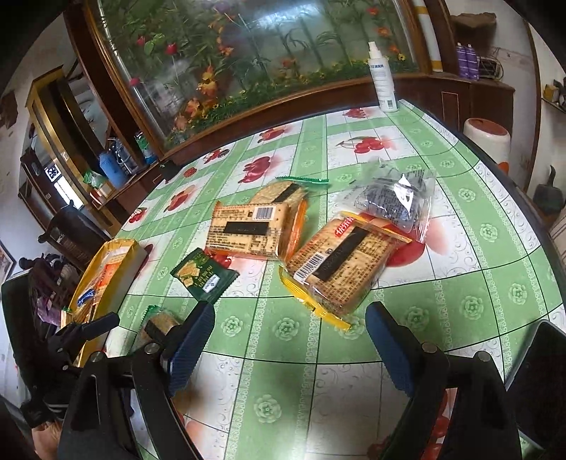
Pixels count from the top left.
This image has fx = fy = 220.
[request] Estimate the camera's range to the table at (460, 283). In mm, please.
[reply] Approximately 130 millimetres
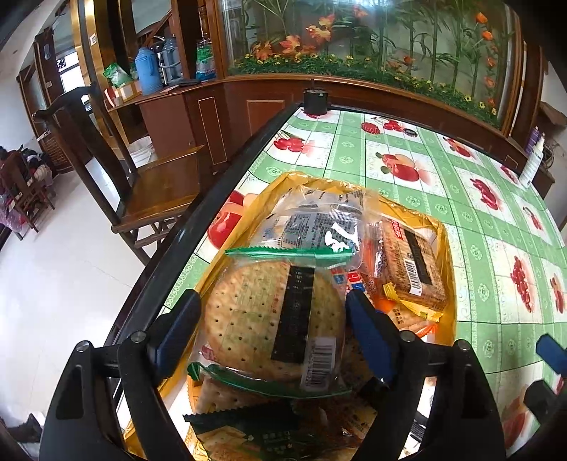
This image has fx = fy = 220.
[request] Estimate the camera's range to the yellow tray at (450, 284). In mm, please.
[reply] Approximately 133 millimetres
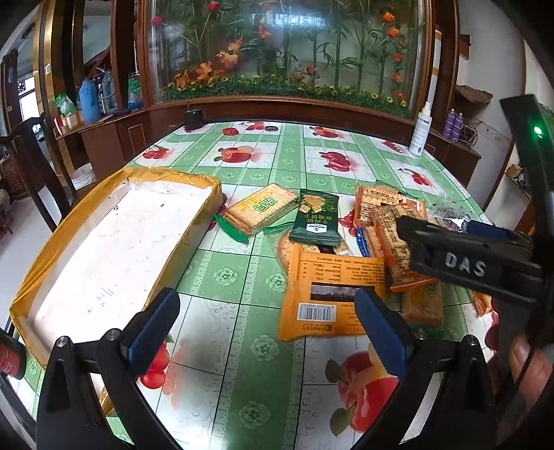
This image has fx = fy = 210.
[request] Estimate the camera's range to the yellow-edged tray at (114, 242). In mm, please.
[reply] Approximately 225 millimetres
